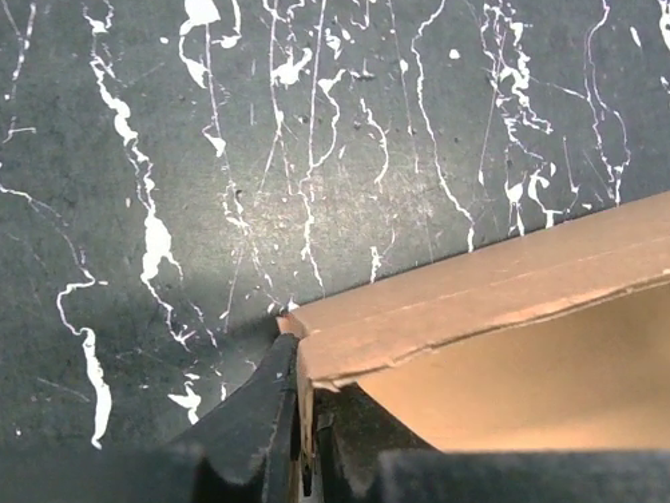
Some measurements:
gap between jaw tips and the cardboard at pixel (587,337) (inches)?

7.4 in

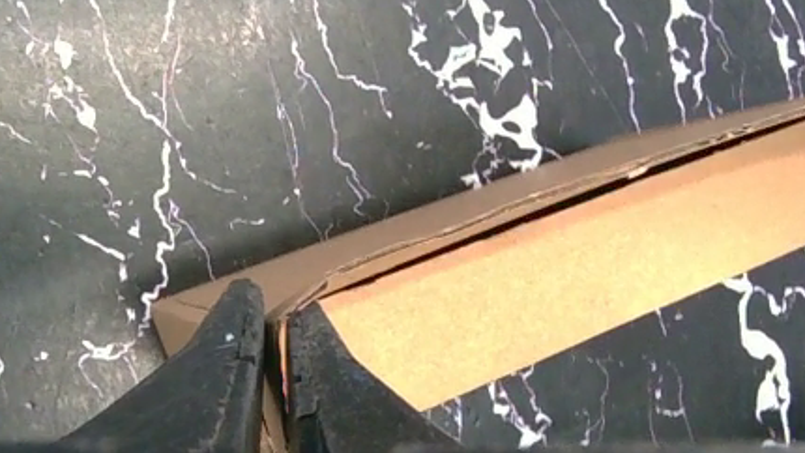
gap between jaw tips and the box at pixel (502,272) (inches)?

2.3 in

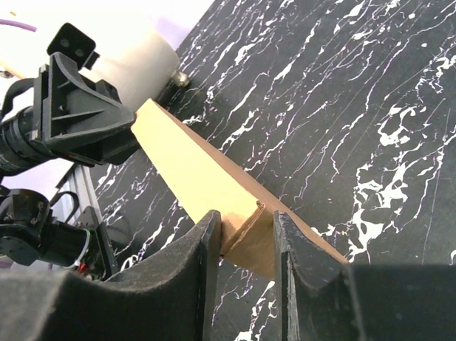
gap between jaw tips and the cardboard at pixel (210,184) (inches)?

1.4 in

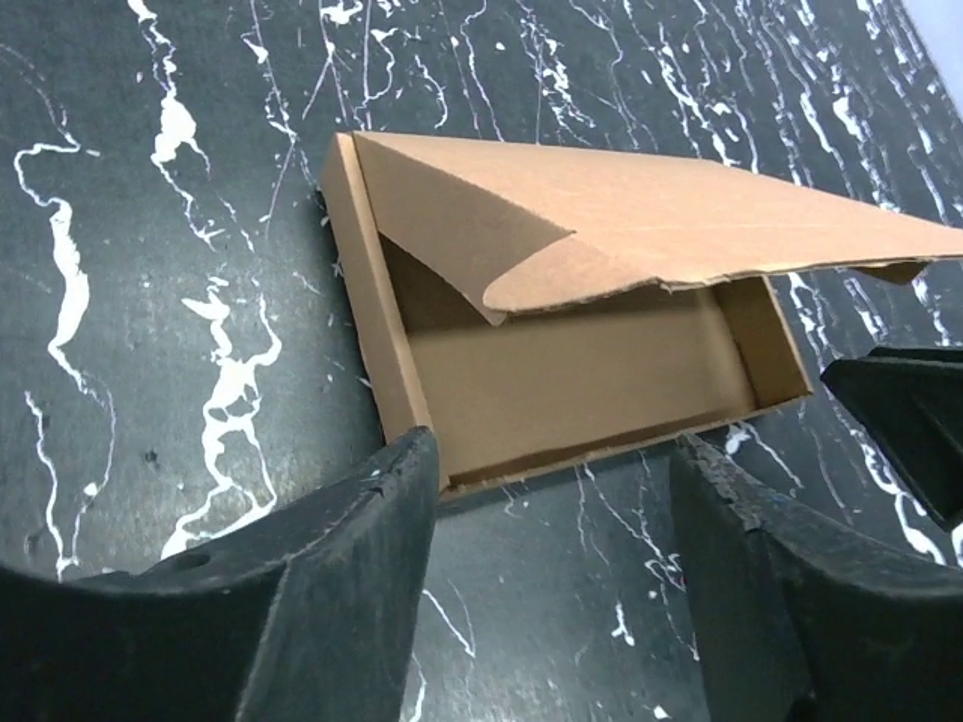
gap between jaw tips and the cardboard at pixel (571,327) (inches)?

5.6 in

